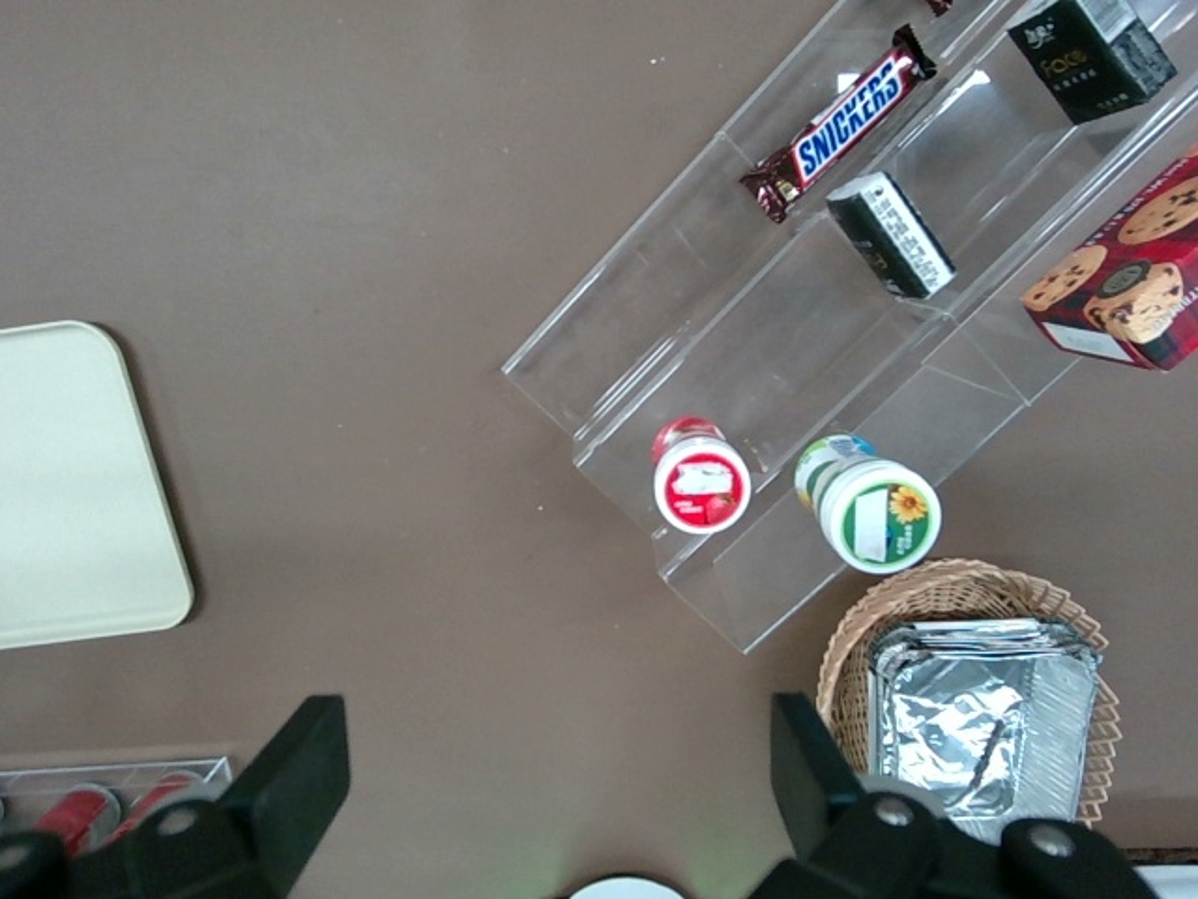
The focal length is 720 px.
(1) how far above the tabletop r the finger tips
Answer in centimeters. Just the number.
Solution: 43.0
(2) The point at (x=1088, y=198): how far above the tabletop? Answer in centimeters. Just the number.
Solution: 13.6
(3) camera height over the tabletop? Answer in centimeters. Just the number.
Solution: 56.7
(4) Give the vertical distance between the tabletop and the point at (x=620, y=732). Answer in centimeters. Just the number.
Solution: 0.0
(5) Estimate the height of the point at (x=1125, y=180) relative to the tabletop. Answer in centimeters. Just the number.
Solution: 13.3
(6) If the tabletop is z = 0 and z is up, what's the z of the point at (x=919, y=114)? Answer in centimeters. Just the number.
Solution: 2.0
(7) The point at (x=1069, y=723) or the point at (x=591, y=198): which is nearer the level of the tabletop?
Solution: point at (x=591, y=198)
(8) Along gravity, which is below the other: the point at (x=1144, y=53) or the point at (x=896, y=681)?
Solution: point at (x=896, y=681)
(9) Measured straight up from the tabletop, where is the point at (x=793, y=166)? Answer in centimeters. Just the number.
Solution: 4.8
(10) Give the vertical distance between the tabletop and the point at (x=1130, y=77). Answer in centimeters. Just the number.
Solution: 15.4
